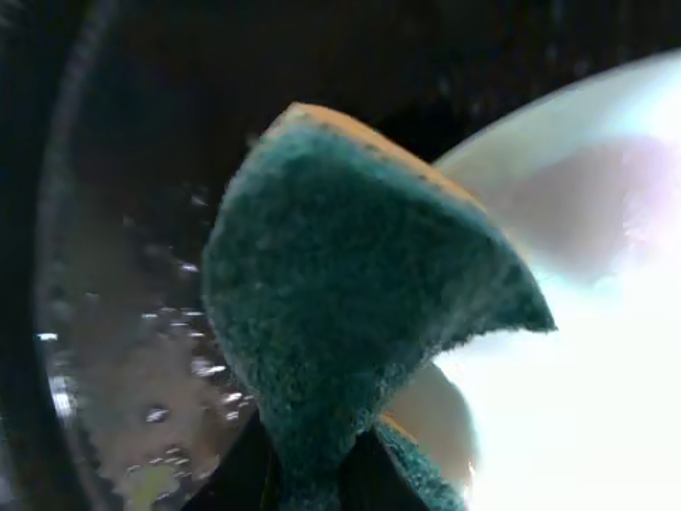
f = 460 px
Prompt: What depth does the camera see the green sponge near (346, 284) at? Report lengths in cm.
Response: About 7.8 centimeters.

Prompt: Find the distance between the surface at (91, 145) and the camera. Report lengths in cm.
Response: About 11.7 centimeters.

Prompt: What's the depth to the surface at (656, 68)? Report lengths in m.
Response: About 0.098 meters.

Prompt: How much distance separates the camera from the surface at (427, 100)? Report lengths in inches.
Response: About 4.1 inches.

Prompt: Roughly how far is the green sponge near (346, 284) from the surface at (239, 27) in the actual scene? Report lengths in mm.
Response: About 70 millimeters.

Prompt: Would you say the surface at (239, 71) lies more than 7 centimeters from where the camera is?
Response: Yes.

